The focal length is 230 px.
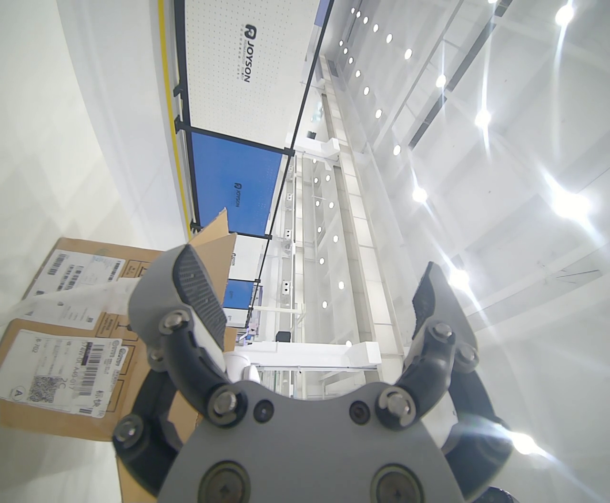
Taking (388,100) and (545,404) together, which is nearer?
(545,404)

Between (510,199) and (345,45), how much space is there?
27.703ft

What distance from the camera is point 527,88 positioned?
10.564ft

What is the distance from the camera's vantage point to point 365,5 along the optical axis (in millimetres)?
6889

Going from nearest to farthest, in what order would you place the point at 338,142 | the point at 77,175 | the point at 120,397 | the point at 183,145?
the point at 120,397, the point at 77,175, the point at 183,145, the point at 338,142

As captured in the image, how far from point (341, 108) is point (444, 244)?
6352 millimetres

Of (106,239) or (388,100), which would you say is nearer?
(106,239)

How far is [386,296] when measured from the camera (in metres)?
5.795

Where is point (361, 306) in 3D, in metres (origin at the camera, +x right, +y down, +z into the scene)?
(1.356, 1.520, 6.157)

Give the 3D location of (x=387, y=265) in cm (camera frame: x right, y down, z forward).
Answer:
(198.4, 38.9, 600.5)

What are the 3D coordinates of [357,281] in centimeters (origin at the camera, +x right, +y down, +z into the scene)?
(128.2, 85.0, 637.3)

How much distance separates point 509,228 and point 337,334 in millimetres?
4745

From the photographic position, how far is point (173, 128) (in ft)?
6.757

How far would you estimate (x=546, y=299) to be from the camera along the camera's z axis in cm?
339.4

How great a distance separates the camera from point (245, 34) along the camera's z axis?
1654mm

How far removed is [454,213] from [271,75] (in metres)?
4.206

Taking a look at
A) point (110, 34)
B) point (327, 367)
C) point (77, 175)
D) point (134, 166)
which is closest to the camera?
point (77, 175)

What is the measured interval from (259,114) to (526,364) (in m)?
5.136

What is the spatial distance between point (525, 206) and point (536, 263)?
92.4 cm

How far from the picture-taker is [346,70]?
8.144 metres

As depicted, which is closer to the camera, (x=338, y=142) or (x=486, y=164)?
(x=486, y=164)

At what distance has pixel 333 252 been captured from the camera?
7431 millimetres

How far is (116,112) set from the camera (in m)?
1.261
